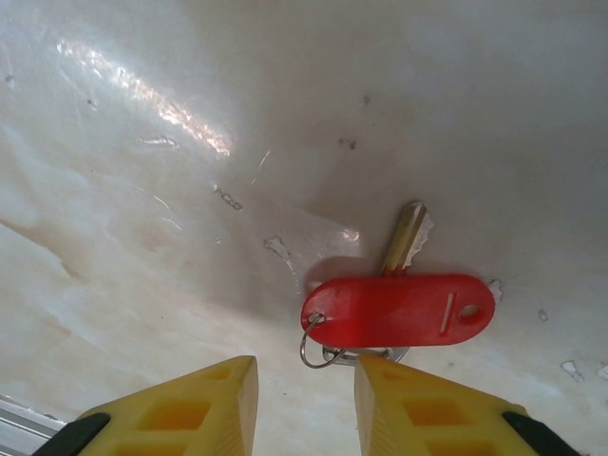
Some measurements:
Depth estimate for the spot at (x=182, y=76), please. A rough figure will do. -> 73 millimeters.
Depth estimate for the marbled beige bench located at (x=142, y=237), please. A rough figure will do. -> 94 millimeters.
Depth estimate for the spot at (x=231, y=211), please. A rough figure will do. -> 88 millimeters.
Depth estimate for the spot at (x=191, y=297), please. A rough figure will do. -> 104 millimeters.
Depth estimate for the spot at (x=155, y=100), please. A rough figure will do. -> 76 millimeters.
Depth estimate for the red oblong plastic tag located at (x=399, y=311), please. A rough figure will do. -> 94 millimeters.
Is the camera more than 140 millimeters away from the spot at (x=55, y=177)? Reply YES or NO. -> NO
